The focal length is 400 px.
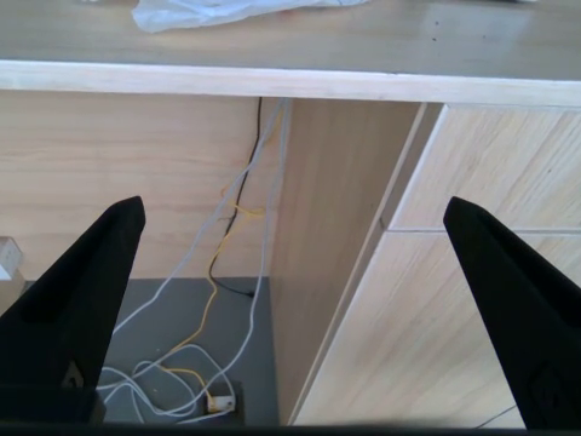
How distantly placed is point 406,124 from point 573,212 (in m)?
0.208

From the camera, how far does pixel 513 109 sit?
28.5 cm

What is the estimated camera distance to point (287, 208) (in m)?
0.873

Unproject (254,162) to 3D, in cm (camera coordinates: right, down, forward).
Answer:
(-8.0, -11.8, 87.9)

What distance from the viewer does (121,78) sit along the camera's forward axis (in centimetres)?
23.7

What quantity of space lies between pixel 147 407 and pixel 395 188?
904mm

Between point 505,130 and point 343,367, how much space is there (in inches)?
16.39

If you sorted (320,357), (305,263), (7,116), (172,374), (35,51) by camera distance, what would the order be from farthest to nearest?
(172,374), (7,116), (305,263), (320,357), (35,51)

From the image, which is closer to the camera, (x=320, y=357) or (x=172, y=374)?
(x=320, y=357)

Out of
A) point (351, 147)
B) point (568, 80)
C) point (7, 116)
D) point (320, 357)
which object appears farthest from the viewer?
point (7, 116)

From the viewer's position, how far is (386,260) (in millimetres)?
411

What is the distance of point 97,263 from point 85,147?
848 mm

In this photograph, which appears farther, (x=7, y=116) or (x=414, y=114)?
(x=7, y=116)

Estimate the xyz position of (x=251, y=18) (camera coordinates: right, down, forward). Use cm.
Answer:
(-2.7, -13.6, 27.5)

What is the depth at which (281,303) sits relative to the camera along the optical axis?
3.103 feet

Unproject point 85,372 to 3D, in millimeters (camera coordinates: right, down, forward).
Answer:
(-44, 33, 83)

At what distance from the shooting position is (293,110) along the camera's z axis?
80.0 centimetres

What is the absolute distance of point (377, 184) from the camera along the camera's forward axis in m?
0.377

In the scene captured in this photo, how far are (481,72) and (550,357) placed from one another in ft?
0.737

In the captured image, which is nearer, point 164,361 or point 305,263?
point 305,263

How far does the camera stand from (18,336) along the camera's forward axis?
0.071 metres

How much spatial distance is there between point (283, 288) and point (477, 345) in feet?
1.398

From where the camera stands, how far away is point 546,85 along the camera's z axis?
27.1 centimetres
